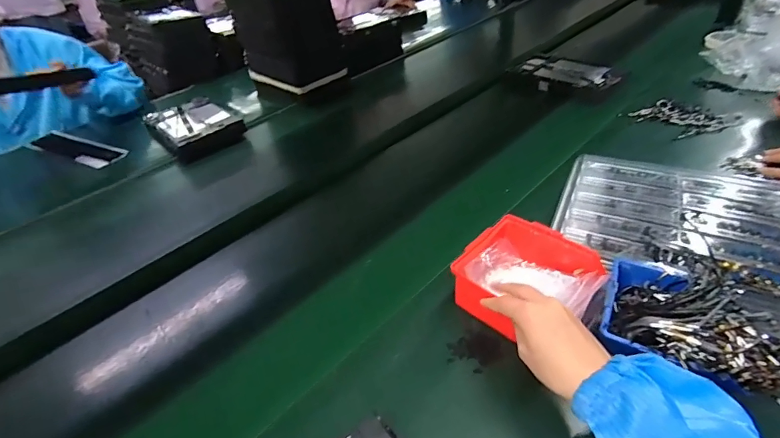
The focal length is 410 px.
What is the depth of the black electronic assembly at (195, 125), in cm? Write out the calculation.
Edge pixels: (157, 142), (239, 115)
Real size ≈ 20.0 cm
Size in pixels = √((239 - 157)² + (142 - 115)²) = 86 px
Distance = focal length · real size / size in pixels = 410 · 20.0 / 86 = 95.3 cm
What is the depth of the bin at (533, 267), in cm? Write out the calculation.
Edge pixels: (469, 243), (583, 316)
Real size ≈ 15.6 cm
Size in pixels = √((583 - 469)² + (316 - 243)²) = 135 px
Distance = focal length · real size / size in pixels = 410 · 15.6 / 135 = 47.4 cm
